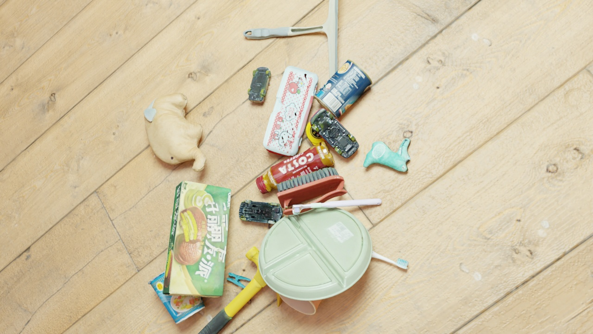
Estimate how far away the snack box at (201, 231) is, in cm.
91.9
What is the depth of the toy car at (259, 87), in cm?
101.1
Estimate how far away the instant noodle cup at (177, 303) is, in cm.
94.1
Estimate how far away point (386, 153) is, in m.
0.880
